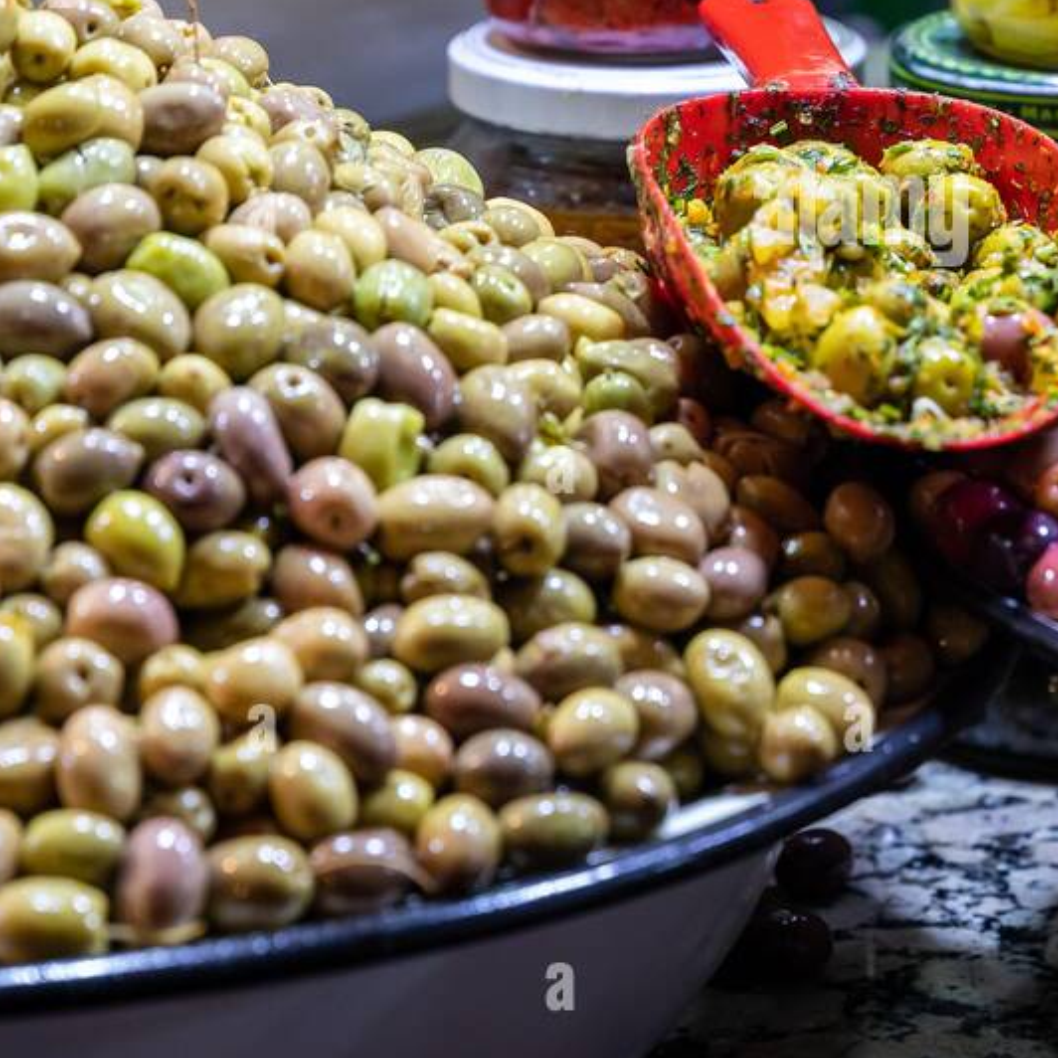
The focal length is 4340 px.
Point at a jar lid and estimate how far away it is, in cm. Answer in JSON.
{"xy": [583, 84], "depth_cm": 98.1}
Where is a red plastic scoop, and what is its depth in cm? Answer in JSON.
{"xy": [862, 128], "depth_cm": 88.8}
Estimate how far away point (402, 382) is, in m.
0.773
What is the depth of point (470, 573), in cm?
75.6
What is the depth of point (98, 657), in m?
0.728
